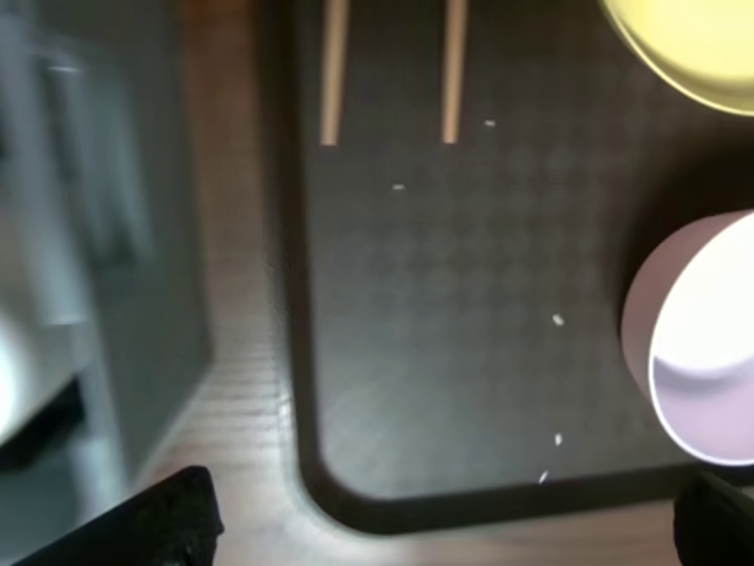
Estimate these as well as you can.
<question>Is the brown tray seen at (465, 239) beyond where the jaws end up after a 70 millimeters advance along their pointing direction?
A. Yes
B. No</question>
<answer>A. Yes</answer>
<question>How far should you strafe to line up with the brown tray seen at (465, 239)?</question>
<answer>8 millimeters right</answer>
